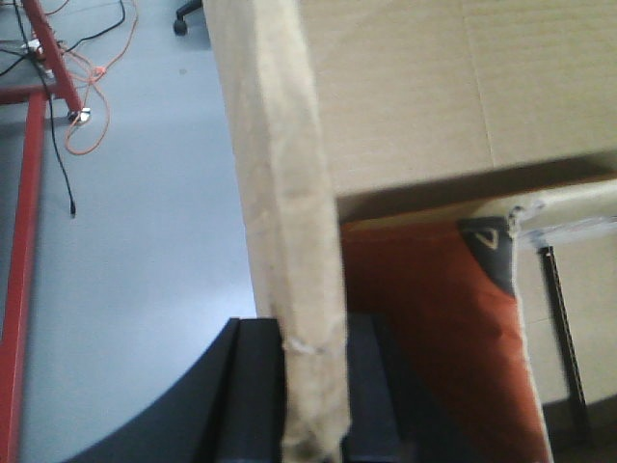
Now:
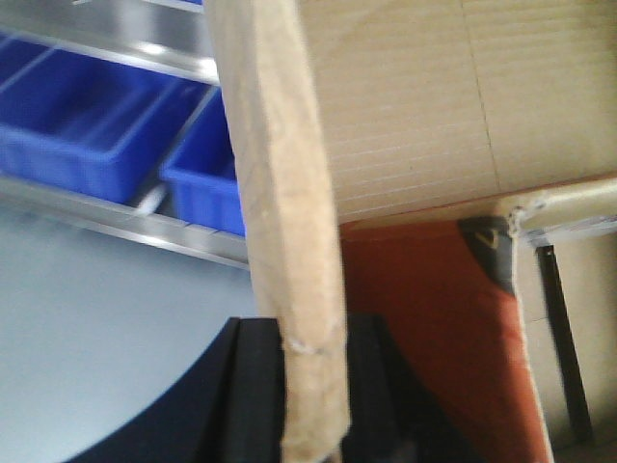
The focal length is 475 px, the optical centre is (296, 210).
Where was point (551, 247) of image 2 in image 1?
[551, 248]
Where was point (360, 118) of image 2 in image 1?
[360, 119]
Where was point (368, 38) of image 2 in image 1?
[368, 39]
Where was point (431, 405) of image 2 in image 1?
on the gripper
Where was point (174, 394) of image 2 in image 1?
on the gripper
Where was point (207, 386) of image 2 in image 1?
on the gripper
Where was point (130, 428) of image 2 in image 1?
on the gripper
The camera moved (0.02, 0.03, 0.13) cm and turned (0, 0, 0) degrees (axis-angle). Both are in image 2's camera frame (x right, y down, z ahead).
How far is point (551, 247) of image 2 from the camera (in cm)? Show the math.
In image 1: (551, 248)
Lens distortion: small
Without the rotation = (551, 248) rotated by (0, 0, 0) degrees = (551, 248)
Parallax in y = 248 - 247 = 1 px, too small to triangulate
Depth ≈ 28.8 cm
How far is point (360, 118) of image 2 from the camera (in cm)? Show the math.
In image 1: (360, 119)
Lens distortion: small
Without the rotation = (360, 119) rotated by (0, 0, 0) degrees = (360, 119)
Parallax in y = 119 - 118 = 1 px, too small to triangulate
Depth ≈ 27.5 cm
